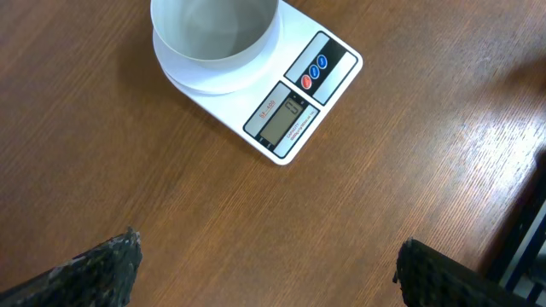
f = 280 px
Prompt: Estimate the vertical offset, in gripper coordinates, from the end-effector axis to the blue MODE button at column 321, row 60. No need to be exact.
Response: up 3 centimeters

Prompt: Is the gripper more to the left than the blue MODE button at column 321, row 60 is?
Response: yep

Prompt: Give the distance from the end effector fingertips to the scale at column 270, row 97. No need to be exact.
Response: ~23 centimeters

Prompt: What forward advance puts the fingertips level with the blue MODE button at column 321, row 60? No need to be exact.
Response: ~25 centimeters

